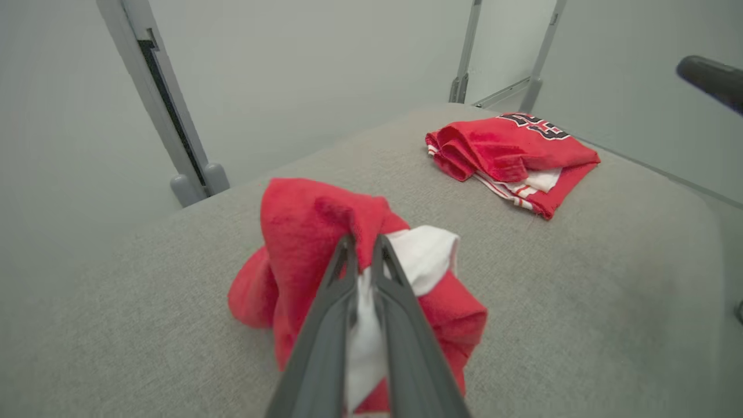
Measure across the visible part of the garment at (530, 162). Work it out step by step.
Physical size: about 17.1 cm
Endpoints: (446, 126), (577, 183)
Size in the image = sqrt((577 - 446)^2 + (183 - 126)^2) = 143 px
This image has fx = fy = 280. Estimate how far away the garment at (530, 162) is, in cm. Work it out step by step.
Distance = focal length * physical size / size in the image = 280 * 17.1 / 143 = 33.5 cm
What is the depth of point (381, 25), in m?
0.731
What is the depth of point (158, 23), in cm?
43.7
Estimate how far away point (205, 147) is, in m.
0.589
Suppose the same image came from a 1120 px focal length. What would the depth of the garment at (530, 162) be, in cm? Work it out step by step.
Distance = focal length * physical size / size in the image = 1120 * 17.1 / 143 = 133.9 cm
